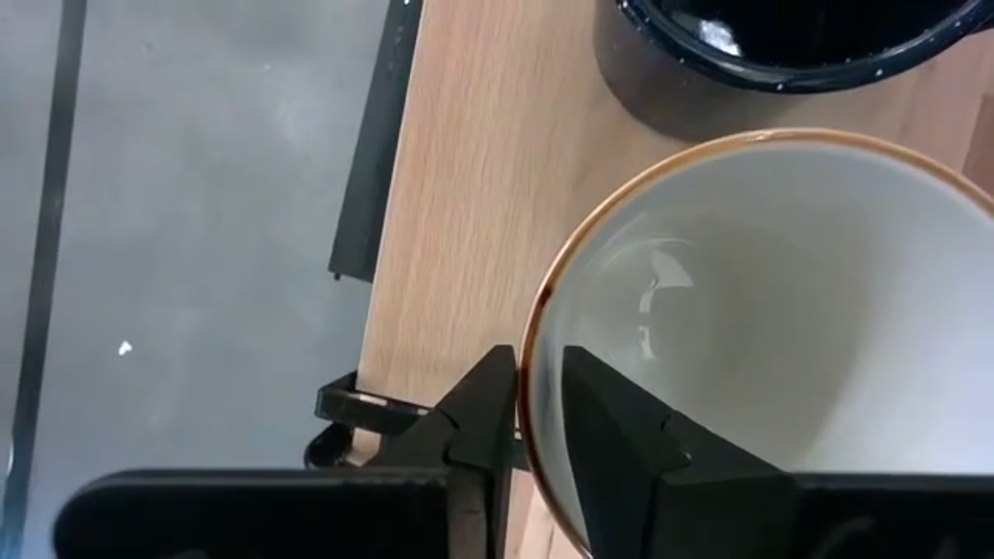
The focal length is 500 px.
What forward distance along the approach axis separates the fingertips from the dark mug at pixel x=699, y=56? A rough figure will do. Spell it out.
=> Twenty-nine millimetres
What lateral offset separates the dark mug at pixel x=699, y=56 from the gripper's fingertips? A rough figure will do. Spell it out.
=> Right: thirty-five millimetres
